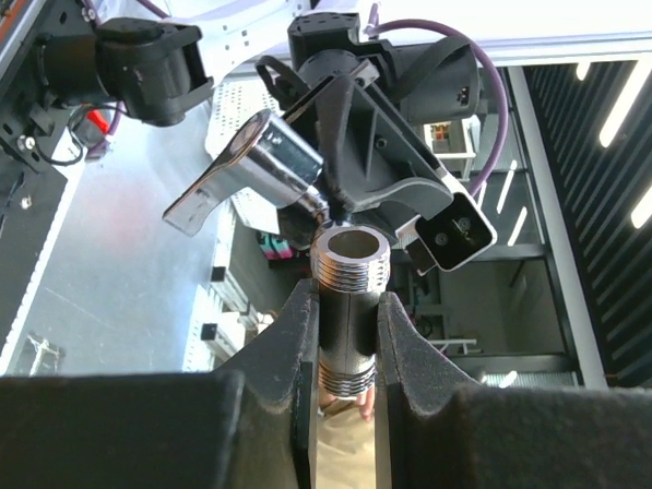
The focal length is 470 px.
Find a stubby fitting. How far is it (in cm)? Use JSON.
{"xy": [348, 248], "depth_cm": 12.9}
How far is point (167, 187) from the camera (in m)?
0.695
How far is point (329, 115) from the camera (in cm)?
21.8
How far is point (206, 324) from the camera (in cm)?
80.5
